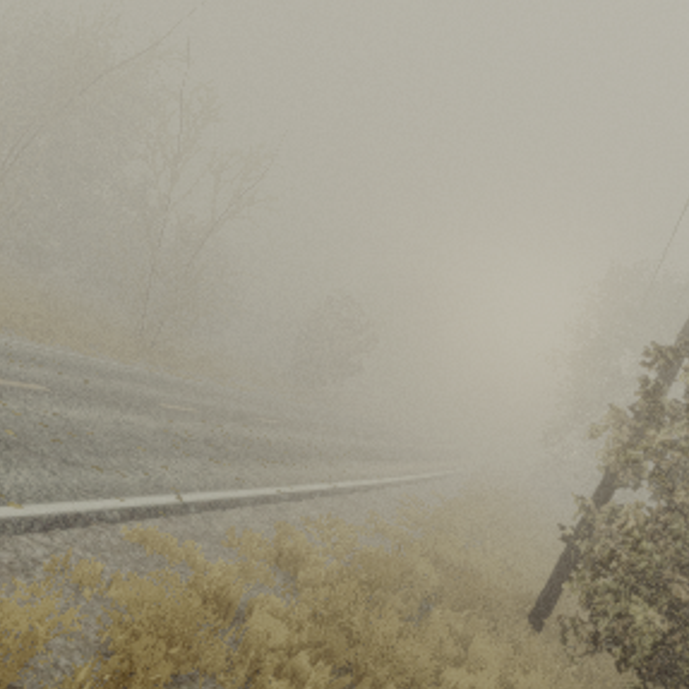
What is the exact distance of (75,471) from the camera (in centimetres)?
921

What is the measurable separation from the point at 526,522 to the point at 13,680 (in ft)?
70.4

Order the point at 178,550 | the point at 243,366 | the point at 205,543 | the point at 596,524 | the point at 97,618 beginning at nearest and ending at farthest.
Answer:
1. the point at 97,618
2. the point at 178,550
3. the point at 205,543
4. the point at 596,524
5. the point at 243,366

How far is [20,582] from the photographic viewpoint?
6148 millimetres

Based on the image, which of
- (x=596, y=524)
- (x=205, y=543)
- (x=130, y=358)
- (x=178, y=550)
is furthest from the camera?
(x=130, y=358)

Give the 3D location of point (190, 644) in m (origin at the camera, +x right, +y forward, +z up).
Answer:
(-1.19, 6.12, -2.40)

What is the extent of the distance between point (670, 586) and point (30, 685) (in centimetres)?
638

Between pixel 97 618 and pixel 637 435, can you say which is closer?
pixel 97 618

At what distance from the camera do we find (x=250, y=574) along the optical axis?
28.2ft

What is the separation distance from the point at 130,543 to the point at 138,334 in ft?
65.6

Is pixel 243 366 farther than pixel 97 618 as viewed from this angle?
Yes

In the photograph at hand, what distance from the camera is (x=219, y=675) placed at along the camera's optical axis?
599 cm

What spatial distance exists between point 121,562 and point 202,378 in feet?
70.3

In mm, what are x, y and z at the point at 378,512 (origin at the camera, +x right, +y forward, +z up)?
(788, 16252, -3641)

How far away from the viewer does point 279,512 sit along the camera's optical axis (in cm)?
1225

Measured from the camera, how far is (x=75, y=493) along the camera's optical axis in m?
8.50

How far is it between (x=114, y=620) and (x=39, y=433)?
198 inches

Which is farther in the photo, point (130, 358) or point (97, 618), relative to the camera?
point (130, 358)

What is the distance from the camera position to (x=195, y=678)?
19.0 ft

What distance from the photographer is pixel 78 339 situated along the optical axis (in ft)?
75.4
